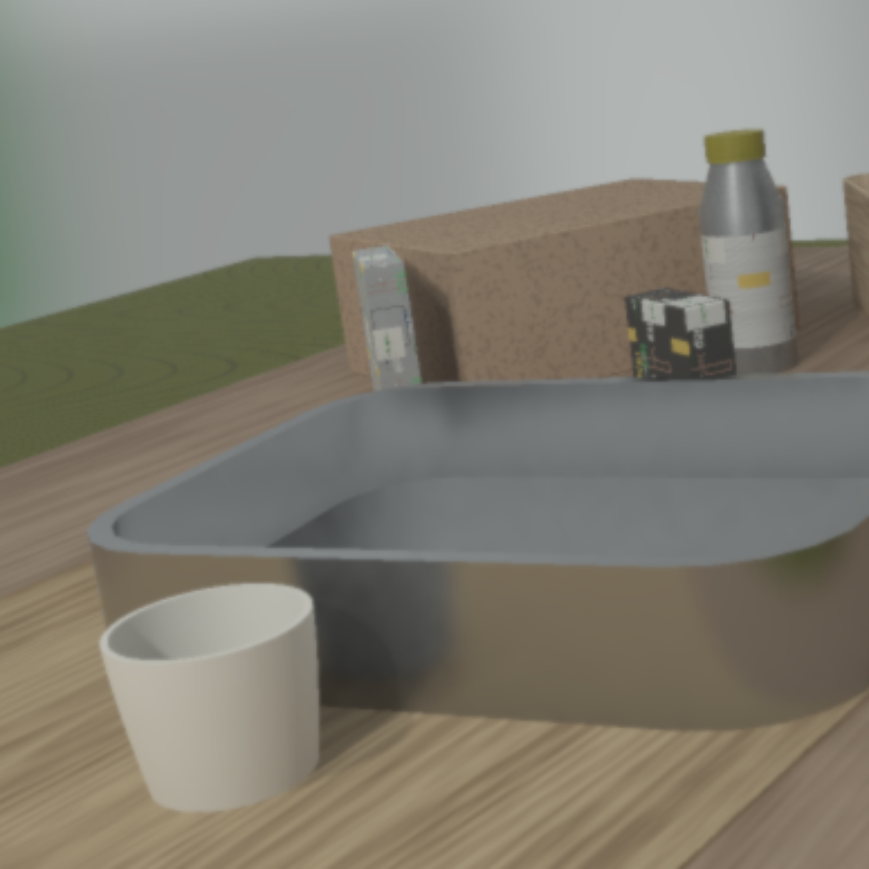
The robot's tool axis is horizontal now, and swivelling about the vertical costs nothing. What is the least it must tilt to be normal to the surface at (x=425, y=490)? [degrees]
89
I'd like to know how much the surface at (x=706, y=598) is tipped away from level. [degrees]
90
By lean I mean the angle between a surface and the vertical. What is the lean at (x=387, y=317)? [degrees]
0
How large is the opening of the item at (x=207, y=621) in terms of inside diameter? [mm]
52
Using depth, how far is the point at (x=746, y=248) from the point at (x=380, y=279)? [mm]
180
